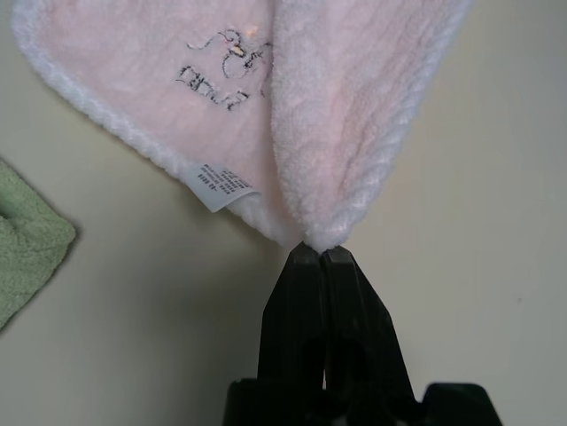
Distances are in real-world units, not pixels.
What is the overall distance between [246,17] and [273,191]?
0.350ft

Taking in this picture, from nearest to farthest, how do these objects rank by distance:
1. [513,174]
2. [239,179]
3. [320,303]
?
[320,303], [239,179], [513,174]

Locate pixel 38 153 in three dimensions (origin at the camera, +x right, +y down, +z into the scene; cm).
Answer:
(-12.1, -3.1, 17.0)

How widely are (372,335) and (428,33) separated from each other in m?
0.165

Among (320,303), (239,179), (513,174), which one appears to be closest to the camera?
(320,303)

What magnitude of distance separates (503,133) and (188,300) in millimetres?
186

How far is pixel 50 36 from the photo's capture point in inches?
6.77

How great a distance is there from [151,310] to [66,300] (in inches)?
1.49

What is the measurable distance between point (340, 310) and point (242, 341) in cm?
9.2

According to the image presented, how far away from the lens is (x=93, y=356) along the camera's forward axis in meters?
0.150

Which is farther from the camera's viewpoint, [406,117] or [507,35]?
[507,35]

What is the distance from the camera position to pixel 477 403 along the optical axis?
2.33 inches

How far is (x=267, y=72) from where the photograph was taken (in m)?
0.179

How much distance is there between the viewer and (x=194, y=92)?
0.581ft

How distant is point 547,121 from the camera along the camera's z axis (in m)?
0.191

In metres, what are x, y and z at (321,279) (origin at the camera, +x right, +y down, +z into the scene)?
(0.010, 0.016, 0.089)

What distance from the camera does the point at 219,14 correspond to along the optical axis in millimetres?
187

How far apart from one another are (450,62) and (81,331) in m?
0.233

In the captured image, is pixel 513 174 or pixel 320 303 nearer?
pixel 320 303

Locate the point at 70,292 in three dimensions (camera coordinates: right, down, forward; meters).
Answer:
(-0.096, 0.034, 0.156)

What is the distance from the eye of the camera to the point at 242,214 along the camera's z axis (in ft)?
0.449

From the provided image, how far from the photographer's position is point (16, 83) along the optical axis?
0.579 feet

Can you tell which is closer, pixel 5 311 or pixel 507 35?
pixel 5 311
